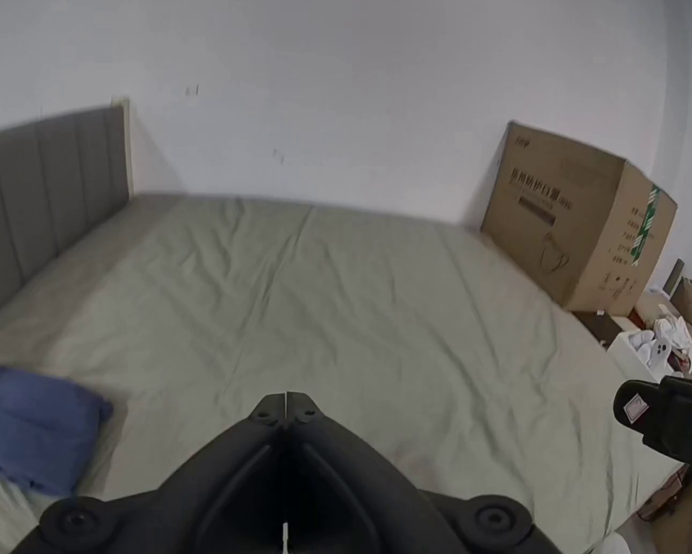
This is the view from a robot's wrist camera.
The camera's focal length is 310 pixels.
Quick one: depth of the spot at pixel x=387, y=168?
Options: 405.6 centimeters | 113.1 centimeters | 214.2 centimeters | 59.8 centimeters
113.1 centimeters

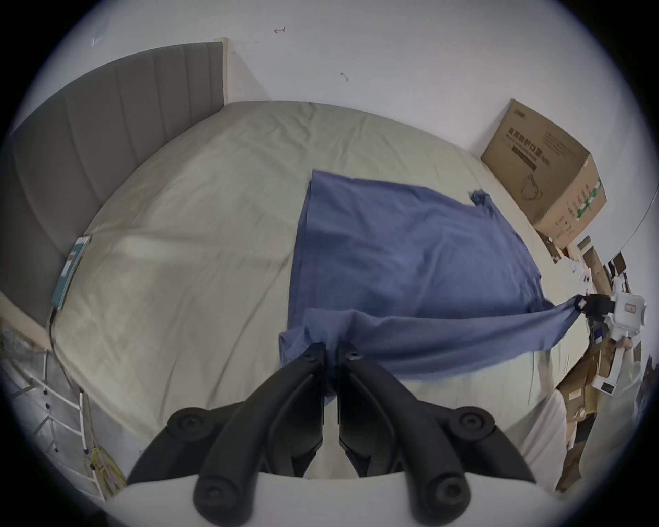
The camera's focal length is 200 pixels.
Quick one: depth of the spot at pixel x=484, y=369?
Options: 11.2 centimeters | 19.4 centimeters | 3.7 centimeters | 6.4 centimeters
19.4 centimeters

